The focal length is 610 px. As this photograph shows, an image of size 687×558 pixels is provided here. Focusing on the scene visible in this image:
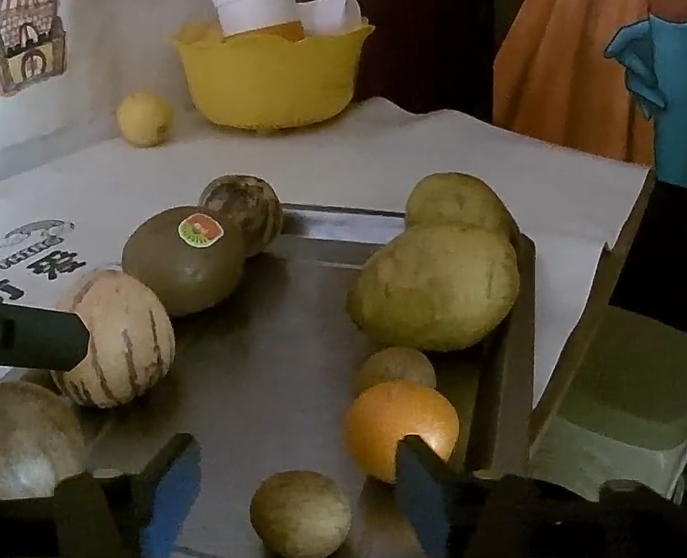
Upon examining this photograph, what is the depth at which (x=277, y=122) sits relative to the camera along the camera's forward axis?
575 millimetres

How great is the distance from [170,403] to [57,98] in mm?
420

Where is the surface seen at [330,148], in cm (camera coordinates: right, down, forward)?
(-1.1, -11.7, 54.4)

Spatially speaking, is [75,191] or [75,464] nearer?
[75,464]

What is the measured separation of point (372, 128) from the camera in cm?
60.2

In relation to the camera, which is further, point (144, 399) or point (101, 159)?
point (101, 159)

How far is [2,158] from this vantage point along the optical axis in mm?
495

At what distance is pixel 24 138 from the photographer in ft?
1.660

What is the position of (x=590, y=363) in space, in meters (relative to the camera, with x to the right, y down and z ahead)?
(0.299, 0.098, 0.692)

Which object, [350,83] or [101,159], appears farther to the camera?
[350,83]

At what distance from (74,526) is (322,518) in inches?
3.80

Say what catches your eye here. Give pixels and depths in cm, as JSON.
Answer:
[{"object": "dark metal tray", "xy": [292, 326], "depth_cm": 28.7}, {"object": "brown kiwi", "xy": [183, 268], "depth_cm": 27.1}, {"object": "yellow bowl", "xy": [269, 74], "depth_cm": 53.5}, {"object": "lemon", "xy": [146, 116], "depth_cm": 55.8}]

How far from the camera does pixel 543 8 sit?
732 mm

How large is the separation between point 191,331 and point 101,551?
0.222m

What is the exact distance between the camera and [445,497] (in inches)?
3.67

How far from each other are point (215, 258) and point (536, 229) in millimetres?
220

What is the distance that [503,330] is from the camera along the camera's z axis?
0.254 m

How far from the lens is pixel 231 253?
0.289m
